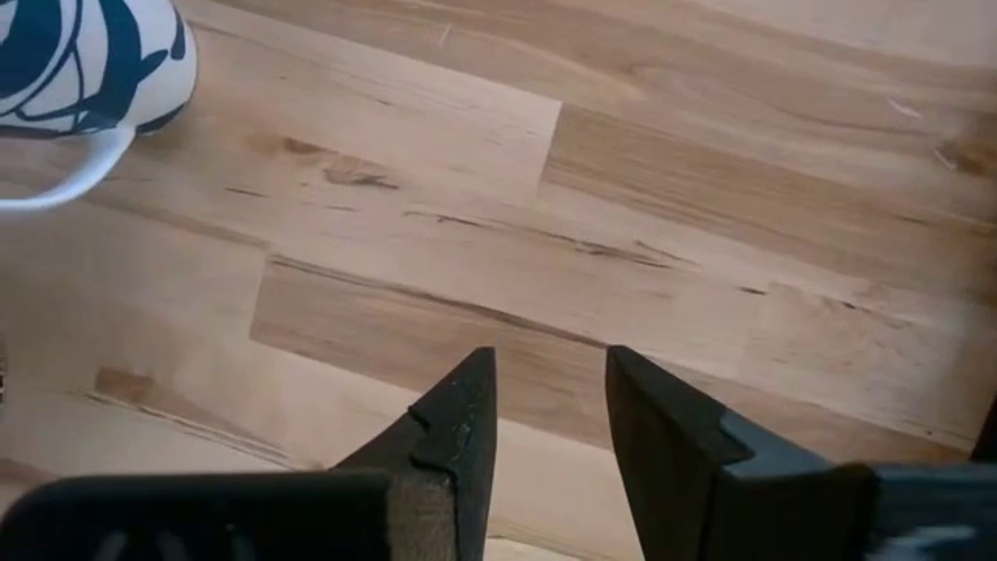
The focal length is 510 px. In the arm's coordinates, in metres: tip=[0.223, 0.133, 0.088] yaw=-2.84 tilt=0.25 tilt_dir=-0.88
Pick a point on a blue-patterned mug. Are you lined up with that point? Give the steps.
Blue-patterned mug: pixel (78, 63)
Spot straight below the gripper: (557, 294)
Error right in the image: about -0.143 m
Error up in the image: about 0.078 m
Image right, in the arm's axes = (cos(yaw), sin(yaw)) = (cos(-2.84), sin(-2.84)) = (-0.955, -0.297)
Image up, in the arm's axes = (-sin(yaw), cos(yaw)) = (0.297, -0.955)
Move = error right * image right + error up * image up = -0.143 * (-0.955, -0.297) + 0.078 * (0.297, -0.955) = (0.160, -0.032) m
Target = tip + move = (0.223, 0.133) + (0.160, -0.032) = (0.383, 0.101) m
Length of the move = sqrt(0.160^2 + (-0.032)^2) = 0.163 m
Lined up (within 0.02 m)? 0.163 >= 0.02, so no
